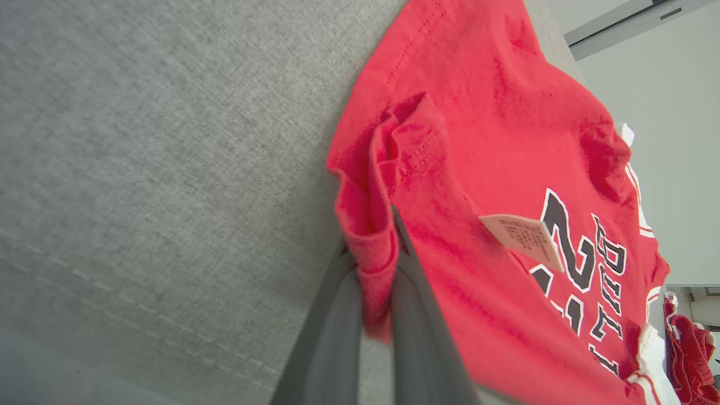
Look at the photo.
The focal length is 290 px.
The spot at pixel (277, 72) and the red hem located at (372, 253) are 7.1 centimeters apart.
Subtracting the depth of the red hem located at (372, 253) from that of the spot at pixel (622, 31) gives 49.9 centimeters.
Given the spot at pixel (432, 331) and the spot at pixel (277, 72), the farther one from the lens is the spot at pixel (277, 72).
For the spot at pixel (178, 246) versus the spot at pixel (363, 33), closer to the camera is the spot at pixel (178, 246).
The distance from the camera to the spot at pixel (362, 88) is 11.5 centimeters.
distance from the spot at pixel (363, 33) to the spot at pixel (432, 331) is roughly 11.6 centimeters
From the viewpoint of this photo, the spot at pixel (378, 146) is 10.8 centimeters away.
